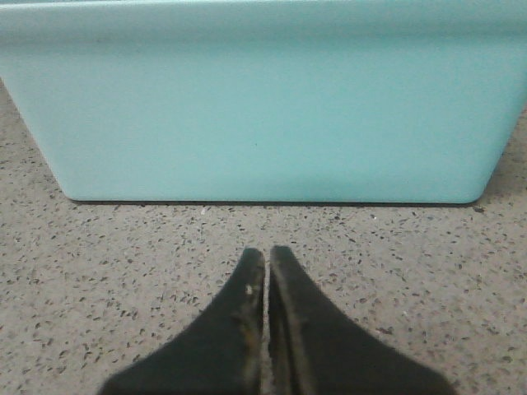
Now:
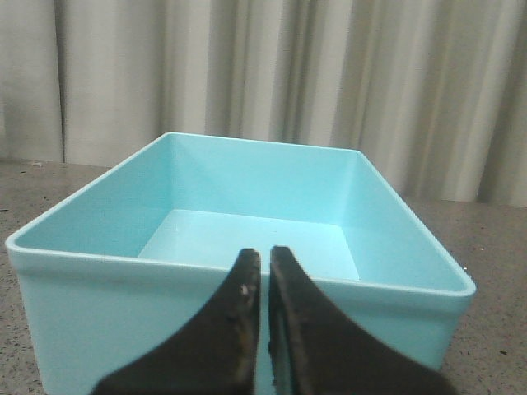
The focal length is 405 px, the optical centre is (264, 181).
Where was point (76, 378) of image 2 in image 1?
[90, 173]
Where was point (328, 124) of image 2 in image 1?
out of view
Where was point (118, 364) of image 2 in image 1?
[131, 152]
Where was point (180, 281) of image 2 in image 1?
[176, 29]
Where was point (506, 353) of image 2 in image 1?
out of view
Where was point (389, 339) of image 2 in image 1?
[454, 79]
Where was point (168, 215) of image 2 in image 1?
hidden
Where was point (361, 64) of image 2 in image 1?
out of view
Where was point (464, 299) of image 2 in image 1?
out of view
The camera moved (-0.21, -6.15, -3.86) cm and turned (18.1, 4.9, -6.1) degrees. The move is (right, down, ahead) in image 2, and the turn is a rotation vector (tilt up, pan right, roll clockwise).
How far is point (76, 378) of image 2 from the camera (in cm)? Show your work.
Match in image 1: (90, 173)
Lens distortion: small
Corrected for the turn = (90, 173) rotated by (-18.1, -4.9, 6.1) degrees = (34, 284)
Parallax in y = 284 - 378 = -94 px
Pixels from centre = 284 - 181 = 103 px
Depth = (focal length × move down - pixels from centre × move ahead) / parallax = (405 × (-6.15) - 103 × (-3.86)) / (-94) = (-2490.75 - (-397.58)) / (-94) = -2093.17 / (-94) = 22.3 cm
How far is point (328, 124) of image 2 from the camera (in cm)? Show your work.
Match in image 1: out of view, so can't triangulate
Depth by eye ≈ 65.9 cm
